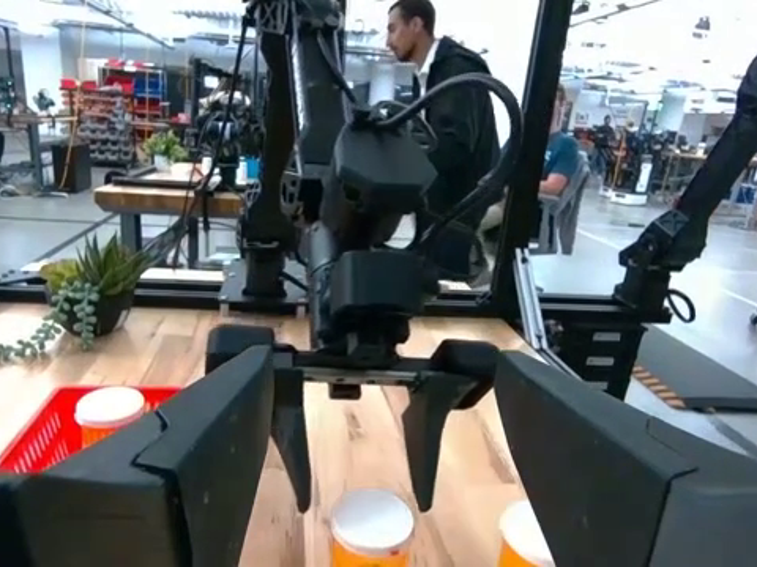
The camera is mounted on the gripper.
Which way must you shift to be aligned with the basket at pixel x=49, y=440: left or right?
Left

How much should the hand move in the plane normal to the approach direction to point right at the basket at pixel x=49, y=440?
22.2 cm to the left / 17.0 cm down

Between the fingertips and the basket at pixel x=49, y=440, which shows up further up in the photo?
The fingertips

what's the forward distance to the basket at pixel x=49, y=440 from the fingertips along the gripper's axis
About 20.5 cm

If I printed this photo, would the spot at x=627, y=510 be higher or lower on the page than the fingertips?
Lower

